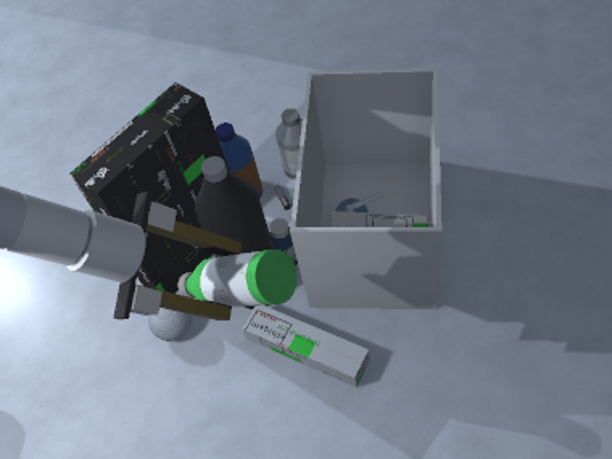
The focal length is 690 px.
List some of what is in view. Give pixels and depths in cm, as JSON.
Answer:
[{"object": "bottle", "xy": [242, 279], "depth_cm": 69.9}, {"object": "ball", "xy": [169, 324], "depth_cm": 105.3}, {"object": "box", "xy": [161, 168], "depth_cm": 97.1}]

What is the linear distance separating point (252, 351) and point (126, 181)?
331 millimetres

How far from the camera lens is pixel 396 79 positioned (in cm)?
107.7

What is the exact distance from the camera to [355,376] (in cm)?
98.9

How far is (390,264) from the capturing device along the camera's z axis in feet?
3.196

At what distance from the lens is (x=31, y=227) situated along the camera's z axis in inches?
23.37

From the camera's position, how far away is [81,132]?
54.59 inches

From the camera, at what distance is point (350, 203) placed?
3.727 feet

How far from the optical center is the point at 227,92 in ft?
4.594

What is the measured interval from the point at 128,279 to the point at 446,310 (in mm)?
569

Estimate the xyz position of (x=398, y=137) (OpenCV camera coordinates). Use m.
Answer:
(0.160, -0.157, 1.188)

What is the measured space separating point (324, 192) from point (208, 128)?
0.289 metres

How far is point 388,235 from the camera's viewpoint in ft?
2.996

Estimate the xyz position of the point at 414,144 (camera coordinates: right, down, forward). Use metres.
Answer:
(0.189, -0.148, 1.198)
